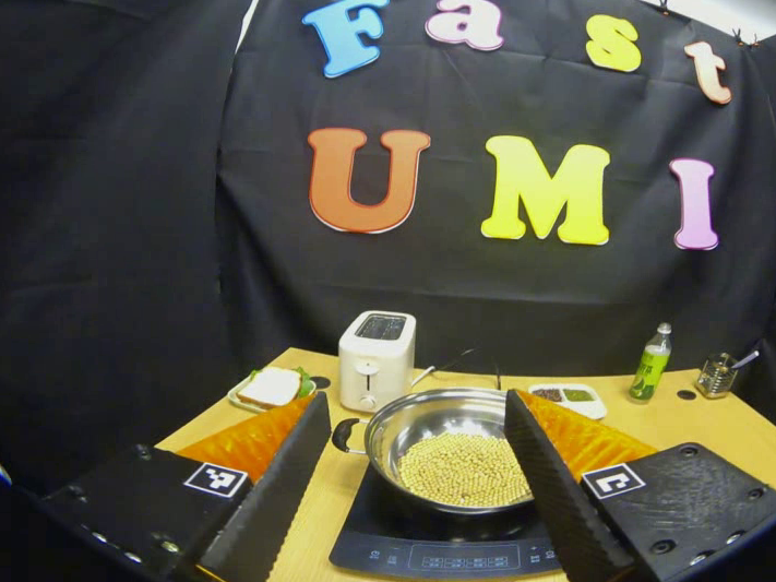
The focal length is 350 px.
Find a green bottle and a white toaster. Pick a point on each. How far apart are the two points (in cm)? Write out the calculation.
Green bottle: at (652, 363), depth ≈ 56.9 cm
White toaster: at (375, 357), depth ≈ 55.7 cm
Gap across the image ≈ 54.8 cm
Depth gap = 56.9 - 55.7 = 1.2 cm
Straight-line distance = √(gap across the image² + depth gap²) = √(54.8² + 1.2²) = 54.8 cm
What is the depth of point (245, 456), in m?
0.083
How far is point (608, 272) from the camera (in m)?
0.838
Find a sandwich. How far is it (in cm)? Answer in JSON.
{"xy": [272, 387], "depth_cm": 57.7}
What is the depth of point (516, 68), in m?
0.800
